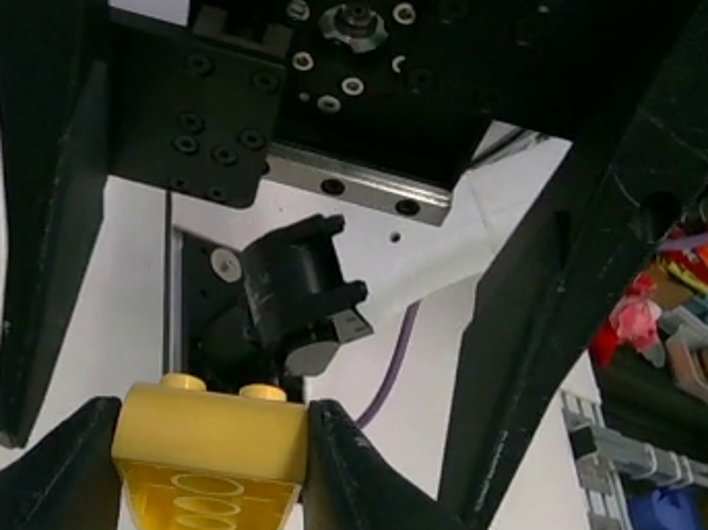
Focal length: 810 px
Please identify which of pixel <358, 42> and pixel <533, 159> is nearest the camera. Answer: The nearer one is pixel <358, 42>.
For pixel <401, 11> and pixel <630, 394>, whose distance to the camera is larger? Answer: Pixel <630, 394> is further.
Need the farther of pixel <673, 500> and pixel <486, 316> from the camera. Answer: That's pixel <673, 500>.
From this vantage point, how far off is pixel <143, 221>? Answer: Close to 608 mm.
I need the actual distance from pixel <630, 394> to pixel <401, 11>, not the on-screen one. Answer: Somewhere around 3197 mm.
